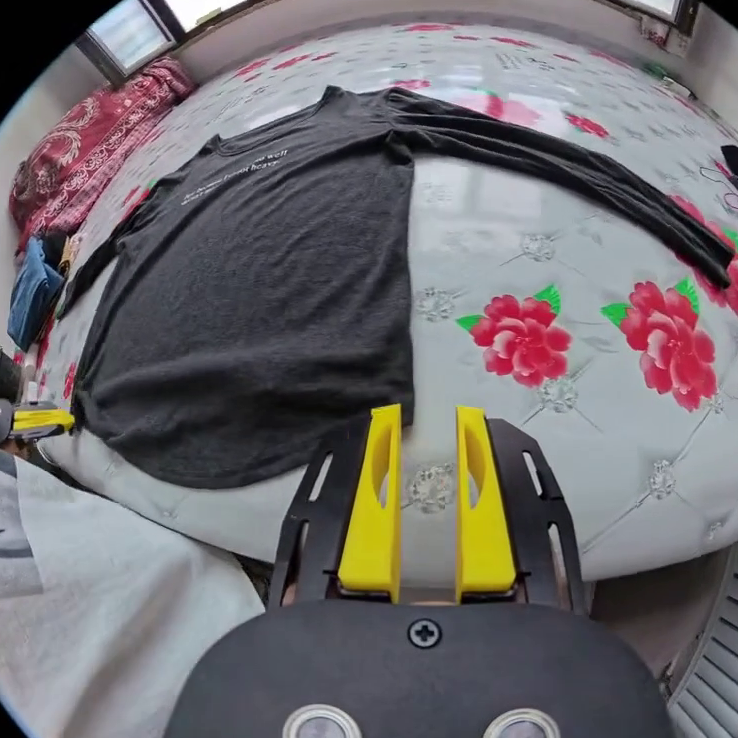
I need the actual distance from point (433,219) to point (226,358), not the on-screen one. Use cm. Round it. That's roughly 22 centimeters.
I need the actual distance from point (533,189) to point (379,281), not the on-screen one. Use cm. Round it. That's roughly 19 centimeters.
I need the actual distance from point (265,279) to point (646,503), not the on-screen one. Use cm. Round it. That's roughly 37 centimeters.
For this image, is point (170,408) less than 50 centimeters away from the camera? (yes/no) Yes.
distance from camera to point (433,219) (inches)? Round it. That's 9 inches.
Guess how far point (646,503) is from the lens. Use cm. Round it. Around 12 centimeters.
